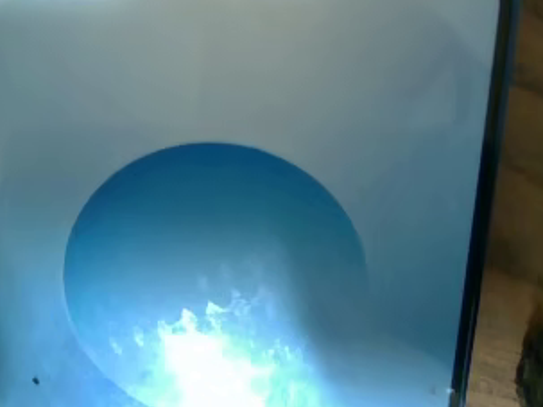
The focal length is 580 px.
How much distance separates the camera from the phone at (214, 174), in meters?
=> Roughly 0.079 m from the viewpoint.
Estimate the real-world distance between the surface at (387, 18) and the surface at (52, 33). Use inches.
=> Straight line: 1.7 in.
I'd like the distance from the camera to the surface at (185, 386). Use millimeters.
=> The camera is 91 mm from the surface at (185, 386).
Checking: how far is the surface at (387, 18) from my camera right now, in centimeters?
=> Around 7.3 cm.
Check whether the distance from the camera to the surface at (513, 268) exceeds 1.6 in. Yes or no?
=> Yes.
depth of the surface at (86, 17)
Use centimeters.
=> About 7.3 cm.
